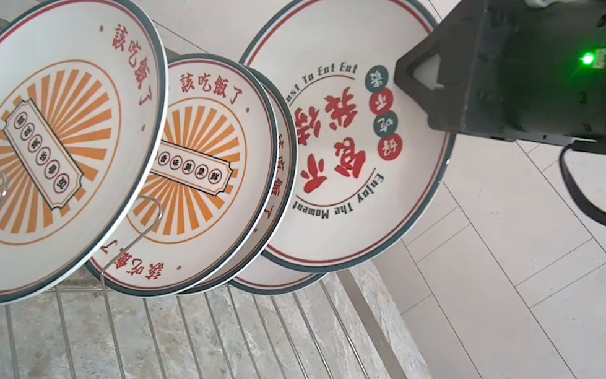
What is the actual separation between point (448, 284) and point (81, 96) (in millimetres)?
652

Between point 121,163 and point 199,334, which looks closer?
point 121,163

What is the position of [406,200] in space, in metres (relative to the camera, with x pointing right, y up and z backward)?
(0.070, -0.009, -0.279)

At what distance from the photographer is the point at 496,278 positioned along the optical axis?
68.5 centimetres

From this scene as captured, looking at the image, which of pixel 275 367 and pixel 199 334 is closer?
pixel 199 334

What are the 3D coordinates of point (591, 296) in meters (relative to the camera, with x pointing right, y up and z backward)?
(0.432, -0.153, -0.600)

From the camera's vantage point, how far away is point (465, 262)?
2.365ft

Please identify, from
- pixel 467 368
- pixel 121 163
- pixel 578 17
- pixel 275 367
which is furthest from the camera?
pixel 467 368

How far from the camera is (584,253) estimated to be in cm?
61.7

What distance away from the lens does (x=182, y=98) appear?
347 millimetres

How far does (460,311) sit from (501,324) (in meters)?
0.07

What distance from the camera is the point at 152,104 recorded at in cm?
22.6

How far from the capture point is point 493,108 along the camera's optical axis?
207mm

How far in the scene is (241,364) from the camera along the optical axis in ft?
1.23

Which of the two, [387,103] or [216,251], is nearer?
[216,251]

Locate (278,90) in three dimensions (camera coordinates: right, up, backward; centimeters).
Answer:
(-1.9, 6.9, -32.7)

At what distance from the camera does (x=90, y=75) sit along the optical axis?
262mm

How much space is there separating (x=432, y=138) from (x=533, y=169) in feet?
1.64

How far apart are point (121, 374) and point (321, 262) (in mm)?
156

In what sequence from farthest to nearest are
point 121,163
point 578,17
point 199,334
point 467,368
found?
1. point 467,368
2. point 199,334
3. point 121,163
4. point 578,17

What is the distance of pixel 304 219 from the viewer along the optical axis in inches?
12.39

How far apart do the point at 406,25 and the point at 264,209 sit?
0.16 meters

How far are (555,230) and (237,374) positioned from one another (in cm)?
54.7
